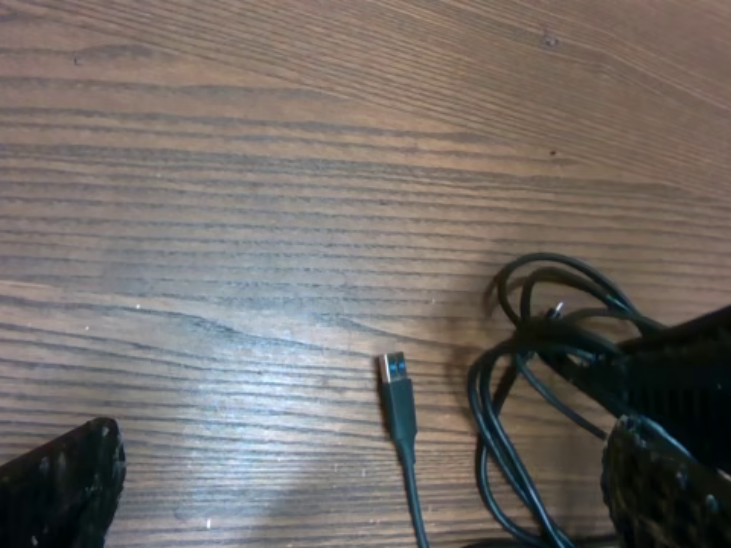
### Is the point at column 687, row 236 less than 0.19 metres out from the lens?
nope

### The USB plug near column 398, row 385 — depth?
roughly 0.223 metres

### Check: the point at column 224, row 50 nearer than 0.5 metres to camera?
yep

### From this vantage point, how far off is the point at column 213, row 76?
roughly 0.240 metres

